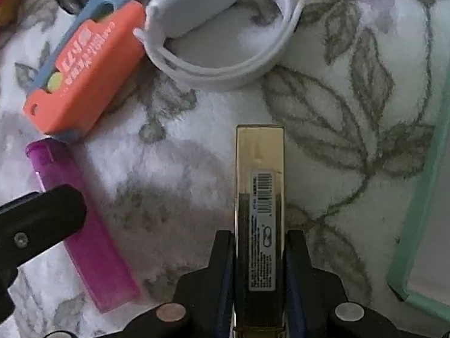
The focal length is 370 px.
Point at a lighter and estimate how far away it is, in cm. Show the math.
Position in the image: (259, 147)
Edges: (237, 250), (283, 250)
Size in pixels = 283 - 237 = 46 px
Actual size ≈ 1.4 cm
Distance from the camera = focal length * actual size / size in pixels = 370 * 1.4 / 46 = 11.3 cm
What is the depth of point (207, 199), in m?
0.140
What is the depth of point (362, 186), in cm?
13.0
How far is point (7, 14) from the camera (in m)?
0.180
